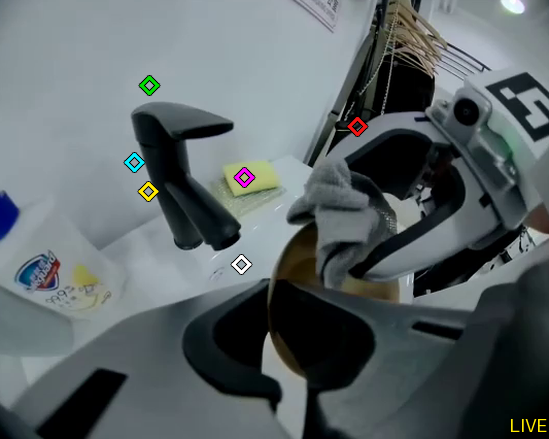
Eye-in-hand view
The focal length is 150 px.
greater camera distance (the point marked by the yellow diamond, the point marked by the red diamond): point marked by the red diamond
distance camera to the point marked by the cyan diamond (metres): 0.15
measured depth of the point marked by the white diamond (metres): 0.22
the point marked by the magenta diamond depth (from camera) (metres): 0.26
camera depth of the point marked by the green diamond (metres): 0.11
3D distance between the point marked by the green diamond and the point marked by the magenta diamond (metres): 0.19
